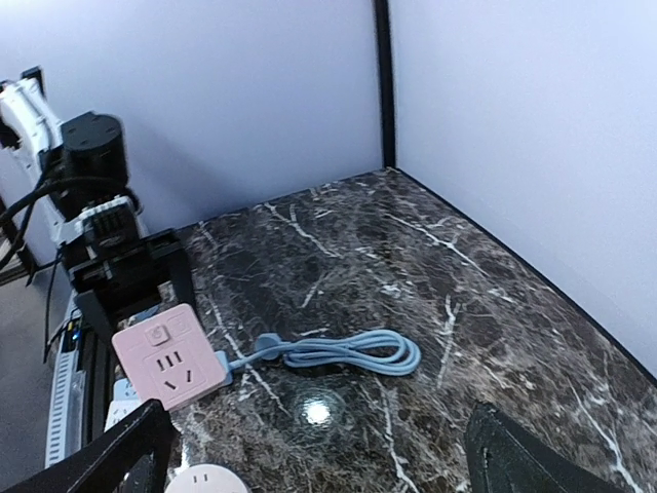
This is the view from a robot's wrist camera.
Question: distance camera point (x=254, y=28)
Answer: 660 mm

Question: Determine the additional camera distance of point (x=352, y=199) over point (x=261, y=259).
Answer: 141 mm

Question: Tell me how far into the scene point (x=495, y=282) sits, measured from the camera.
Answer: 533 mm

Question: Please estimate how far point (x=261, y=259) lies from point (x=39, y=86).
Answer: 489 mm

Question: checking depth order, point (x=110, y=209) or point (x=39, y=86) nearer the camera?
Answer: Point (x=110, y=209)

